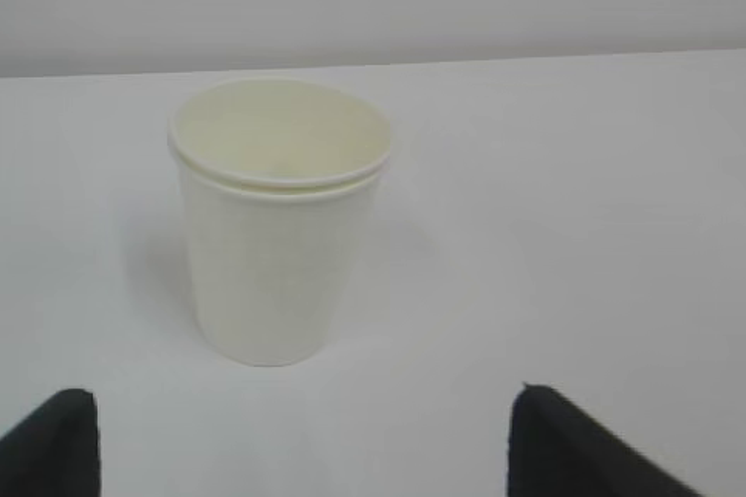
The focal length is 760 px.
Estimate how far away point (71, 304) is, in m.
0.301
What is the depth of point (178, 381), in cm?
27.4
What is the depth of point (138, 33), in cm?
48.3
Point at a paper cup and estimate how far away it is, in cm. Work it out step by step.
Position in the image: (282, 157)
Endpoints: (211, 343), (298, 80)
Apparent size = sqrt((298 - 211)^2 + (343 - 80)^2) = 277 px
Actual size ≈ 10.2 cm
Distance = focal length * actual size / apparent size = 760 * 10.2 / 277 = 28.0 cm
